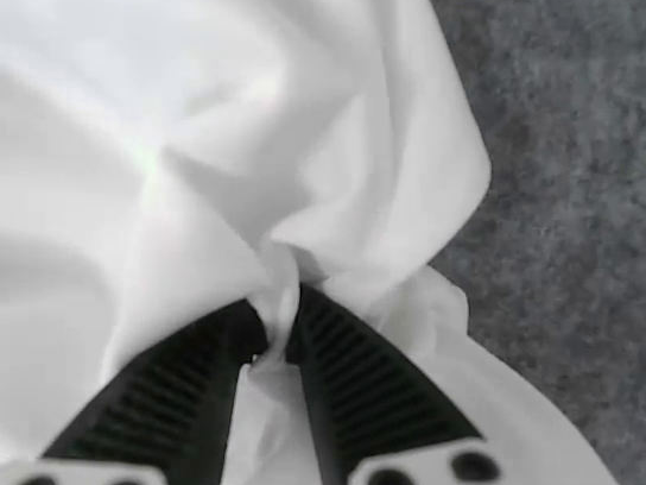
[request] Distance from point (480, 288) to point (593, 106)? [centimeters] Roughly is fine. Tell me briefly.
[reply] Best guess: 4 centimetres.
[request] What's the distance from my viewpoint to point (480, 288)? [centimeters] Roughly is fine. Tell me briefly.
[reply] Estimated at 12 centimetres.
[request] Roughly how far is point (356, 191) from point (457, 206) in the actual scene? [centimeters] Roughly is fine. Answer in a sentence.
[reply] I'd say 2 centimetres.
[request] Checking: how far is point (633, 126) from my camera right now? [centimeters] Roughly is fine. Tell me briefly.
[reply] 11 centimetres, roughly.
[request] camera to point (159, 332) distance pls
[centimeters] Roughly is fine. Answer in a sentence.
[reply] It's about 11 centimetres away.
